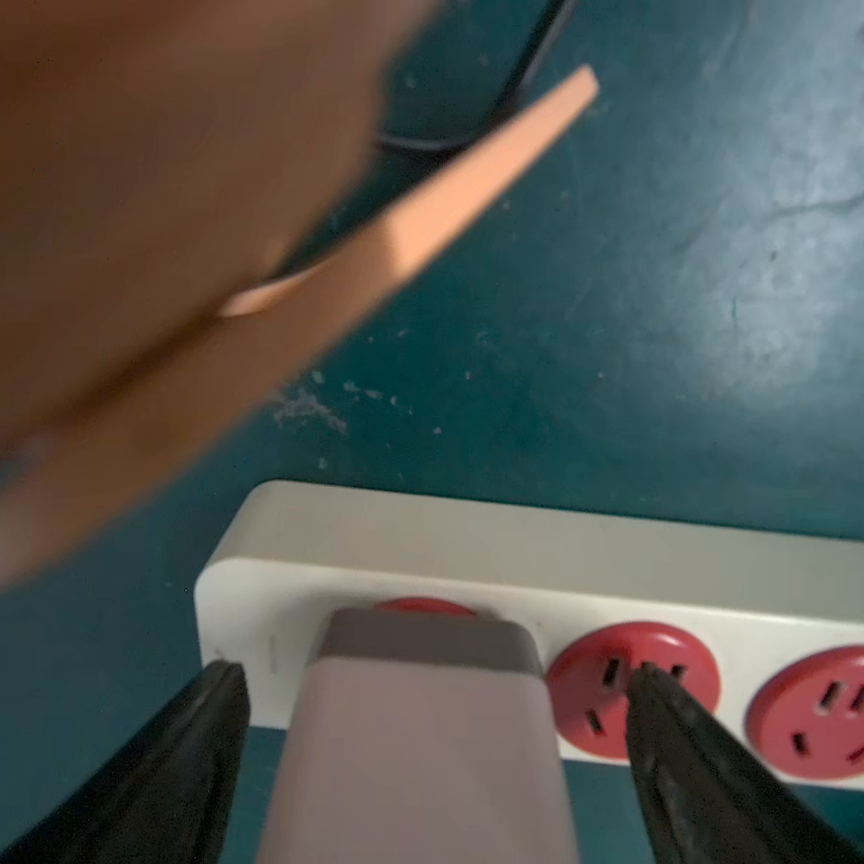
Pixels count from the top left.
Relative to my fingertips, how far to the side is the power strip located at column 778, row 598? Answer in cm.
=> right 7.0
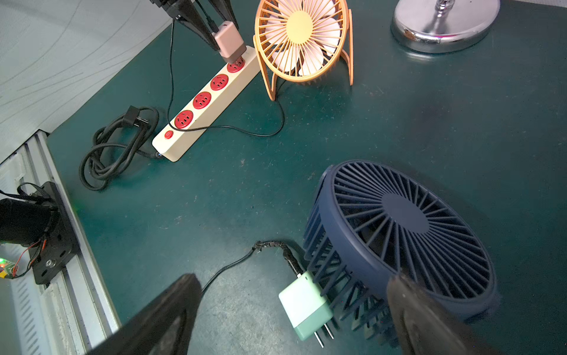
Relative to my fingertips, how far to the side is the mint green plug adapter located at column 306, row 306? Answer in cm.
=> right 1.6
